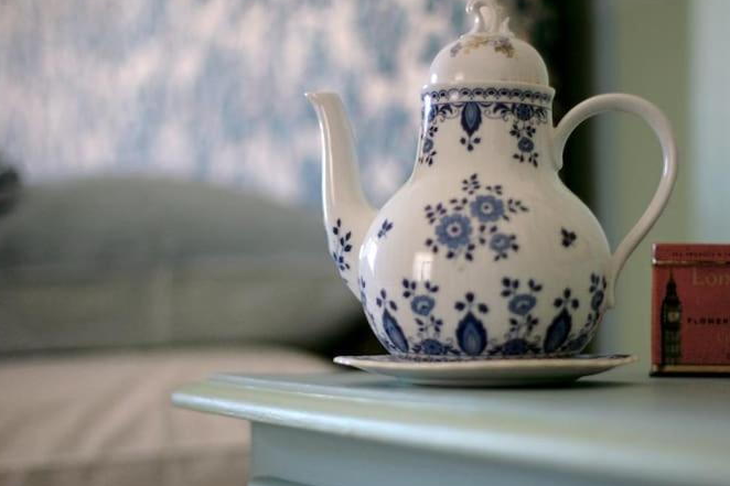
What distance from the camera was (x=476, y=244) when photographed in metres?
0.47

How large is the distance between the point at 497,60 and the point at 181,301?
1.85ft

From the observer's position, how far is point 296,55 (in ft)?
4.27

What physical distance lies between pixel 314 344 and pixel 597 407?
679mm

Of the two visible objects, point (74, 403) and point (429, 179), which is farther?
point (74, 403)

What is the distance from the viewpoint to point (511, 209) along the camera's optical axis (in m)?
0.48

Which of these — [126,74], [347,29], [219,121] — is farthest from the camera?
[126,74]

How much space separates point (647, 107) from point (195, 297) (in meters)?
0.59

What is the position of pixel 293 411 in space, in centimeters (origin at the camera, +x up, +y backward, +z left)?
(-8, -48, 3)

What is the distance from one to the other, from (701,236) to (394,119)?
392 mm

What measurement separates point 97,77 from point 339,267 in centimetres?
153

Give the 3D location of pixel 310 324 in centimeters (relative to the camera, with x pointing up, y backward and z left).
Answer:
(-8, -105, 5)

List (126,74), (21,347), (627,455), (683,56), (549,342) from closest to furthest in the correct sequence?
(627,455), (549,342), (683,56), (21,347), (126,74)

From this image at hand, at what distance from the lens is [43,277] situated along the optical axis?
3.24ft

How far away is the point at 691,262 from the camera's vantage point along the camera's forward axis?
0.59m

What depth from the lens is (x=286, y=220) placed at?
1.10m

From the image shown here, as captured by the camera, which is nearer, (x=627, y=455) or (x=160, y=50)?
(x=627, y=455)

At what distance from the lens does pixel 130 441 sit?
0.87 metres

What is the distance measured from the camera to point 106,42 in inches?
76.4

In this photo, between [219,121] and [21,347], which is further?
[219,121]

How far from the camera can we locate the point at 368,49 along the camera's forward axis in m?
1.14

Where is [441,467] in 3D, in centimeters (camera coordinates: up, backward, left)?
(-9, -43, -3)

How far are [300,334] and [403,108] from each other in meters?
0.25
